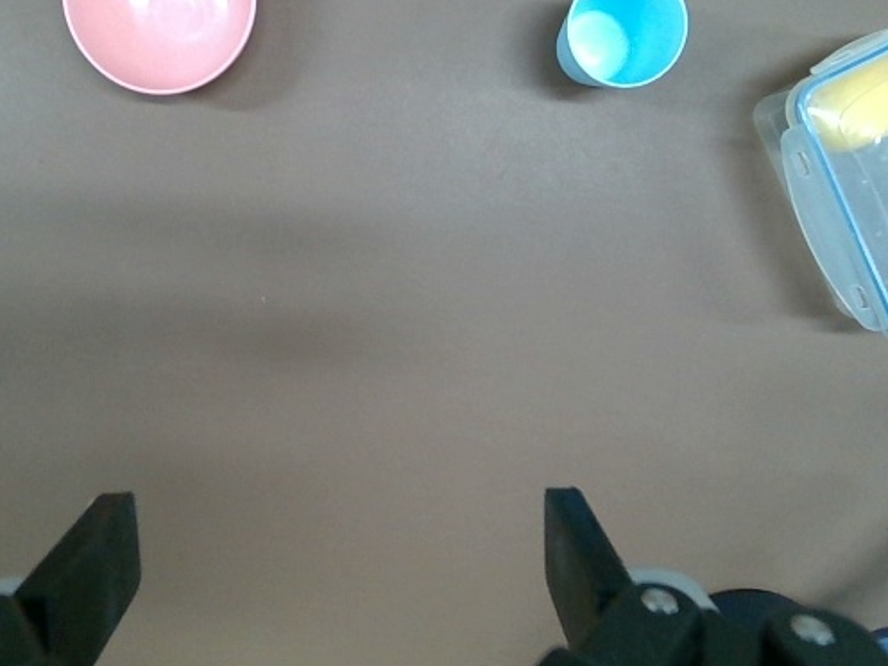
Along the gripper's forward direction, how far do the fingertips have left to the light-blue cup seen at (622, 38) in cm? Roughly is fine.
Roughly 37 centimeters

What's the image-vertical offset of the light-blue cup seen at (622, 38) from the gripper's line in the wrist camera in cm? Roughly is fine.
17 centimeters up

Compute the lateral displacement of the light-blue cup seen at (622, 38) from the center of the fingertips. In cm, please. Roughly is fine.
19 centimeters to the right

